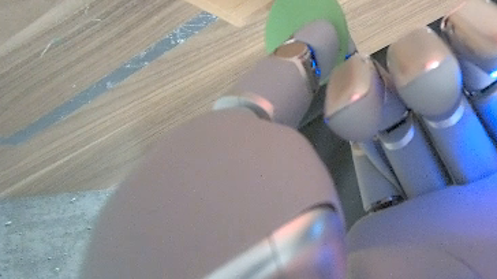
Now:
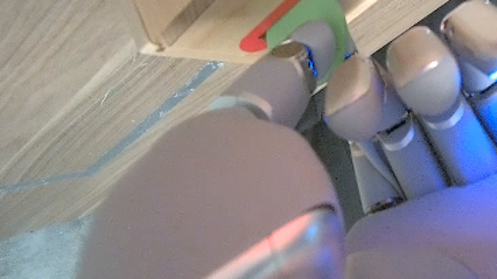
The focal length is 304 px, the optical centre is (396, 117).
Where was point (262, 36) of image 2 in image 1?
out of view
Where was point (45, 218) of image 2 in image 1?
out of view
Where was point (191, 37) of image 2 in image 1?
out of view
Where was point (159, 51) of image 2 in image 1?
out of view
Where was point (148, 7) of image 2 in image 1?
out of view
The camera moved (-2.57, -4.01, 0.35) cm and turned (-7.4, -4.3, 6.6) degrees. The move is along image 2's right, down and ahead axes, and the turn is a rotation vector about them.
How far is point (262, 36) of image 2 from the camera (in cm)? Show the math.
In image 1: out of view, so can't triangulate
Estimated depth: about 14.8 cm
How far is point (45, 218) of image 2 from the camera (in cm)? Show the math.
In image 1: out of view, so can't triangulate
Estimated depth: about 46.5 cm
